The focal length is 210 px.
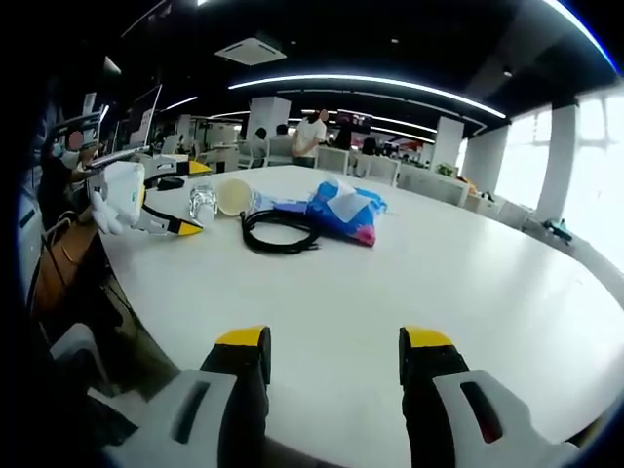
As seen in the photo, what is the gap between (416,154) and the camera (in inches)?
176.85

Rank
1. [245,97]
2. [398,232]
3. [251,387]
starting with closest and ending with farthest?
[251,387] → [398,232] → [245,97]

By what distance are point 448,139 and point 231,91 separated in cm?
529.5

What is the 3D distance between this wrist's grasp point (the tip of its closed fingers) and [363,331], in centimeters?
8.1

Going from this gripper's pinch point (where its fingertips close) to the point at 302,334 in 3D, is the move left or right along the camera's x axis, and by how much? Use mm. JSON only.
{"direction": "left", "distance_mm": 34}

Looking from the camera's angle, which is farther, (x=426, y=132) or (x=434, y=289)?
(x=426, y=132)

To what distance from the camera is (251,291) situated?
0.721 ft

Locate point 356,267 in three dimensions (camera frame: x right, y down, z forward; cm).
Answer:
(4.5, 4.6, 30.3)

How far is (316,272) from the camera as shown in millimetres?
275

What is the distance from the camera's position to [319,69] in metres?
3.028

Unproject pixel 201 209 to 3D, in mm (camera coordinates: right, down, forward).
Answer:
(-227, -50, 324)

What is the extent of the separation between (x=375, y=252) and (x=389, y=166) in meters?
1.044

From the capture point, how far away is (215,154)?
3.337 meters

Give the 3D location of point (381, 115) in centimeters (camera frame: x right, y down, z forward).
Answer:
(135.6, -297.3, 430.5)

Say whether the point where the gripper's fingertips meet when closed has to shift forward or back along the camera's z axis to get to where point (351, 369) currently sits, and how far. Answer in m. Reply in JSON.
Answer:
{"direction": "forward", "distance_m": 0.023}

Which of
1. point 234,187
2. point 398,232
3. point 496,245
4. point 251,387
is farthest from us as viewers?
point 496,245

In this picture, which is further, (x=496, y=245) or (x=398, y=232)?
(x=496, y=245)

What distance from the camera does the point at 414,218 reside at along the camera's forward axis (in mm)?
594

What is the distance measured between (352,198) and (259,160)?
260.0 centimetres

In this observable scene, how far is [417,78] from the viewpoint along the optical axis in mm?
2648

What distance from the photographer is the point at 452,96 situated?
264.9 centimetres

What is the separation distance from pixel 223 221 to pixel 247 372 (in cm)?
36.1

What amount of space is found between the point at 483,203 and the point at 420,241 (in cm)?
214.7

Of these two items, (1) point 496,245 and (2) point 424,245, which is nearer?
(2) point 424,245

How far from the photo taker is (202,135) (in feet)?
13.394

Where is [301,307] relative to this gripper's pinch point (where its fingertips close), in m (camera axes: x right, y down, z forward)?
(-0.038, 0.021, 0.084)

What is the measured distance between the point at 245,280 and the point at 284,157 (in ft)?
8.339
